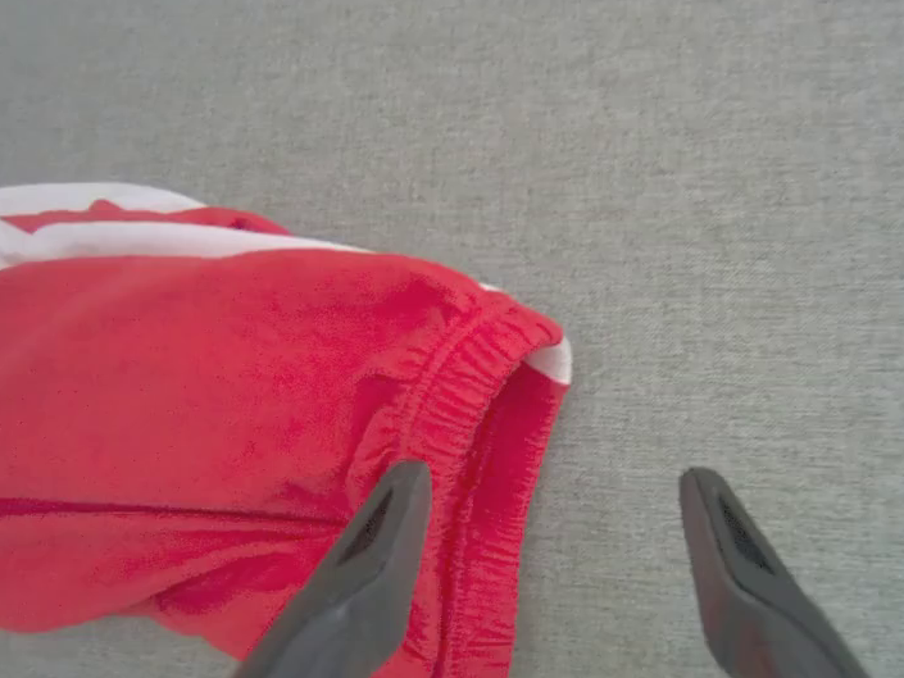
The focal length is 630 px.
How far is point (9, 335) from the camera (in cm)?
20.0
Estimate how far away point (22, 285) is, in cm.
20.1
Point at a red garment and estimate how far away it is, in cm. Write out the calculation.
Location: (110, 397)
Edges: (112, 613), (220, 209)
Size in the image = √((220 − 112)² + (613 − 209)²) = 418 px
Physical size ≈ 12.9 cm
Depth = focal length × physical size / size in the image = 630 × 12.9 / 418 = 19.4 cm
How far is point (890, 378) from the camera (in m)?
0.153
